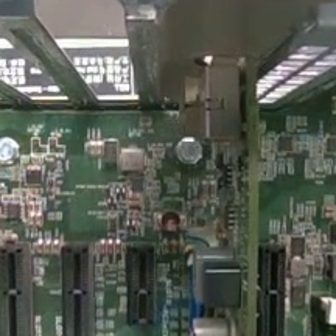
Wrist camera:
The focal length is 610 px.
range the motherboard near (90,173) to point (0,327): 0.057 m
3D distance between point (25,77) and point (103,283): 0.076 m
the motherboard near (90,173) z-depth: 0.198 m
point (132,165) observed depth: 0.196 m
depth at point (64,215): 0.197 m
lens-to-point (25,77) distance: 0.152 m
